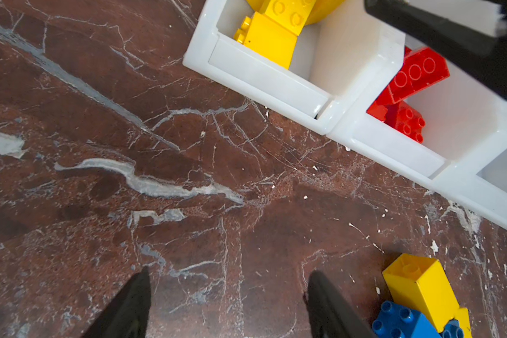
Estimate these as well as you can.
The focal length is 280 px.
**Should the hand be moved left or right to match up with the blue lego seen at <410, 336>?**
Confirmed: right.

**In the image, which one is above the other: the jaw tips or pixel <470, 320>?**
The jaw tips appear above pixel <470, 320> in the image.

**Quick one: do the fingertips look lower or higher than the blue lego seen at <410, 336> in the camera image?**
The fingertips are higher in the camera image.

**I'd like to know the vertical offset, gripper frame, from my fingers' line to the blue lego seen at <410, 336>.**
Around 12.6 cm down, I think.

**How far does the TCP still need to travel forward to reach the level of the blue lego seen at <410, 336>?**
Roughly 5.3 cm.

